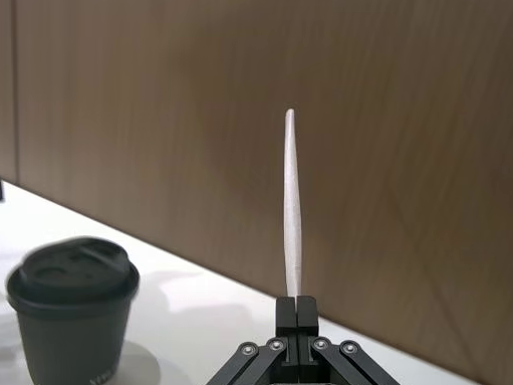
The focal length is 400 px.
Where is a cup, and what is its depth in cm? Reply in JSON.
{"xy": [72, 289], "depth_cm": 25.7}
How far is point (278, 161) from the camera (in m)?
0.452
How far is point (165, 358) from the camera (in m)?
0.364
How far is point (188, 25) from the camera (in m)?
0.457
